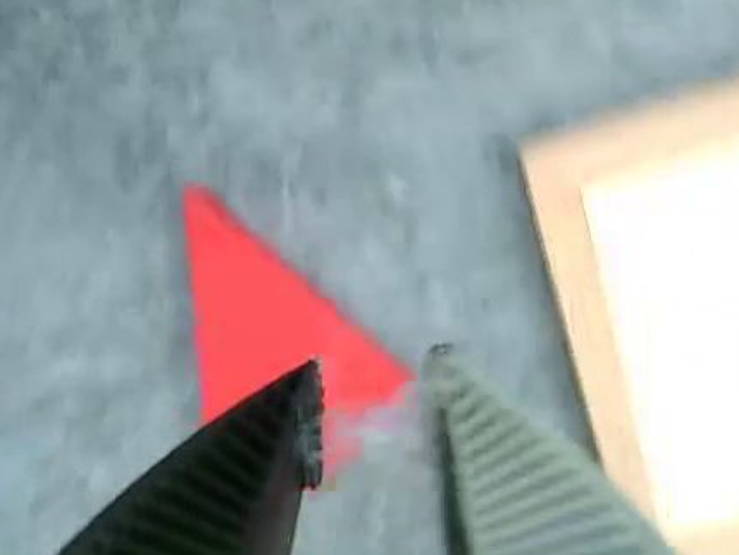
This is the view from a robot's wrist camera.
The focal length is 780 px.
**Which sits in front relative to the camera, the tray at (555, 209) or the spot at pixel (619, 535)?
Options: the spot at pixel (619, 535) | the tray at (555, 209)**
the spot at pixel (619, 535)

**So how far away from us is the red triangle at (260, 309) in this picture?
Options: 84 millimetres | 169 millimetres**
169 millimetres

**what depth is the spot at pixel (388, 99) at
Options: 602 millimetres | 238 millimetres | 150 millimetres | 379 millimetres**
150 millimetres

**Tell me the distance from the viewpoint to the spot at pixel (24, 257).
Options: 56 millimetres | 166 millimetres | 97 millimetres | 33 millimetres**
166 millimetres

